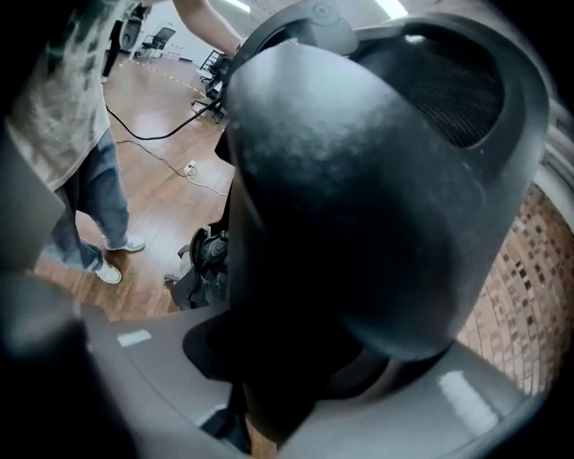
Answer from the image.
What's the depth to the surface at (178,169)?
approx. 101.8 cm
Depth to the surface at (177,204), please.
approx. 91.0 cm
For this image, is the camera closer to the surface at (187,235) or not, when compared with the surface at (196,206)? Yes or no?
yes
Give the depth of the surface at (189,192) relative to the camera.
approx. 104.1 cm
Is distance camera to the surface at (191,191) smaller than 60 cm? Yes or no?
no
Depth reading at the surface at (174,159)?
approx. 101.2 cm
